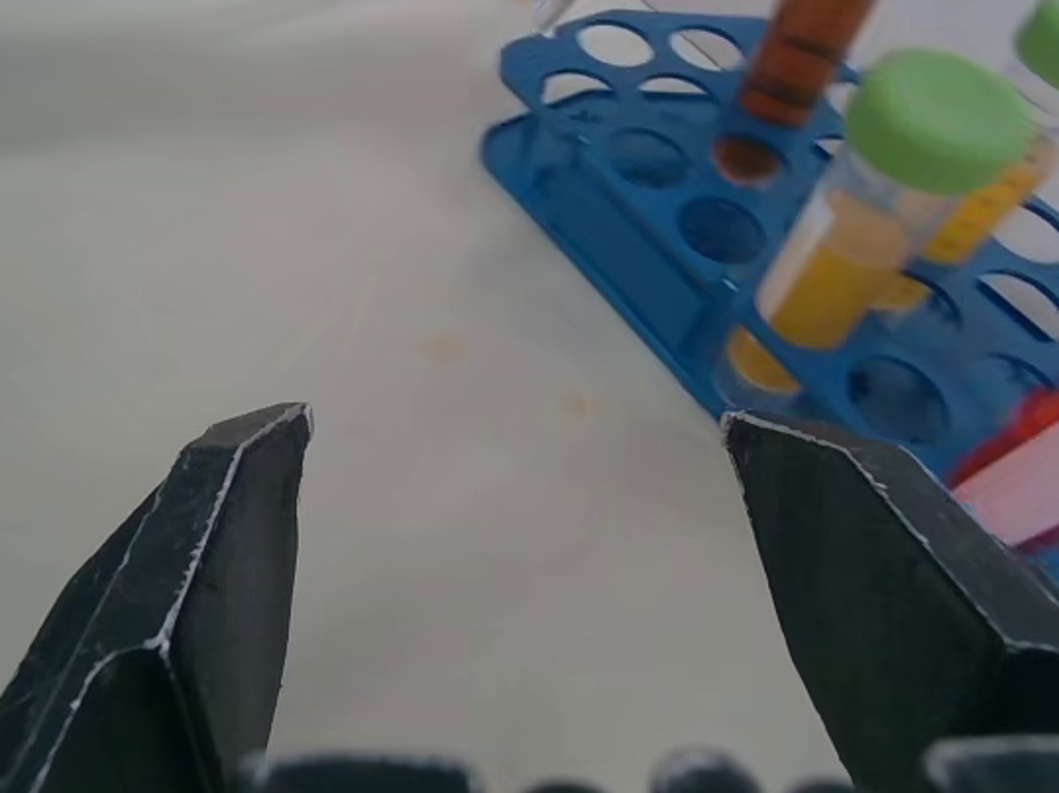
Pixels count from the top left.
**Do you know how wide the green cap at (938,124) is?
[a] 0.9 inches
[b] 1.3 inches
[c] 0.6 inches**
b

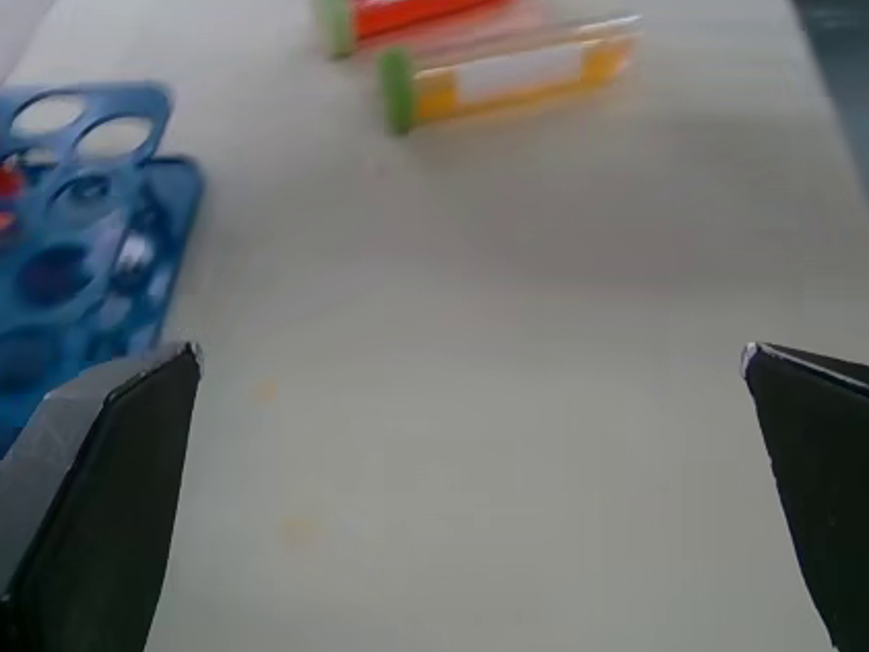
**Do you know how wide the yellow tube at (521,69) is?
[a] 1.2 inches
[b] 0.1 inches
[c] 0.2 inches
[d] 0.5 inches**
a

